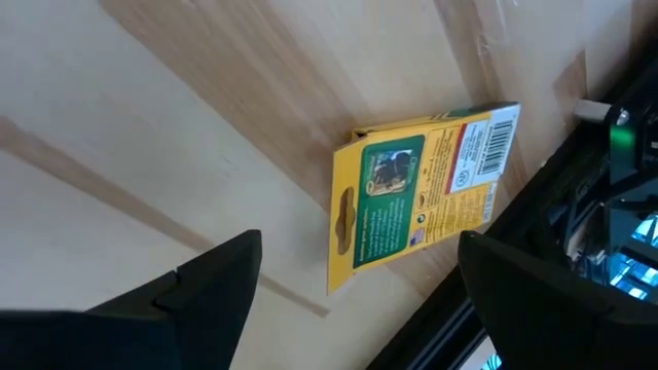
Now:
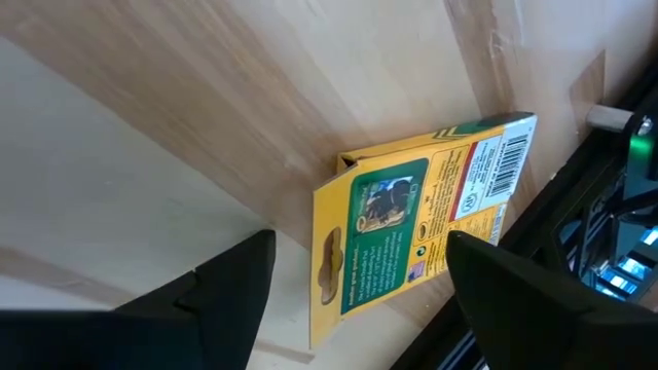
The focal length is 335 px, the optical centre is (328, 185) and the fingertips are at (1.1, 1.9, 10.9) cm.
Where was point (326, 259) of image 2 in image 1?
[342, 212]
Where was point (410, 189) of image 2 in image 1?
[410, 161]
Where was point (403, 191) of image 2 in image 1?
[404, 162]
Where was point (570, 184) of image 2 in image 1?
[558, 171]
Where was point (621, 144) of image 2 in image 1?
[603, 134]
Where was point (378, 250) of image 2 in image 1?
[384, 213]
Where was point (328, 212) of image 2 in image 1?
[343, 173]
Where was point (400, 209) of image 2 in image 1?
[402, 178]
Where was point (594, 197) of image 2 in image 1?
[580, 181]
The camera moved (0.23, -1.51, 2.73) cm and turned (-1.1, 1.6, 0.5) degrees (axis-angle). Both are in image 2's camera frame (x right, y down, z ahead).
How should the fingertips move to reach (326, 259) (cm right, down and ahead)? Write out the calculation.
Match in image 1: (342, 212)
Lens distortion: small
Without the rotation = (342, 212) rotated by (1.1, -1.6, -0.5) degrees = (333, 205)
Disparity in y = 205 - 259 = -54 px
Pixels from centre = 205 - 185 = 20 px
Depth = (focal length × move down - pixels from centre × move ahead) / disparity = (335 × (-1.51) - 20 × 2.73) / (-54) = (-505.85 - 54.6) / (-54) = -560.45 / (-54) = 10.4 cm
Right of the camera = (x - centre x) × depth / focal length = (326 - 328) × 10.4 / 335 = -0.1 cm
Down from the camera = (y - centre y) × depth / focal length = (259 - 185) × 10.4 / 335 = 2.3 cm
From the fingertips = (right, down, depth) - fingertips = (-0.1, 2.3, 10.4) - (1.1, 1.9, 10.9) = (-1.2, 0.4, -0.5) cm
Between the fingers? yes
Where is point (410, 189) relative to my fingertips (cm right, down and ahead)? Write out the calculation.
Match in image 1: (410, 161)
Lens distortion: small
Without the rotation = (410, 161) rotated by (1.1, -1.6, -0.5) degrees = (400, 154)
Disparity in y = 154 - 189 = -35 px
Pixels from centre = 154 - 185 = -31 px
Depth = (focal length × move down - pixels from centre × move ahead) / disparity = (335 × (-1.51) - (-31) × 2.73) / (-35) = (-505.85 - (-84.63)) / (-35) = -421.22 / (-35) = 12.0 cm
Right of the camera = (x - centre x) × depth / focal length = (410 - 328) × 12.0 / 335 = 2.9 cm
Down from the camera = (y - centre y) × depth / focal length = (189 - 185) × 12.0 / 335 = 0.1 cm
From the fingertips = (right, down, depth) - fingertips = (2.9, 0.1, 12.0) - (1.1, 1.9, 10.9) = (1.8, -1.8, 1.1) cm
Between the fingers? no
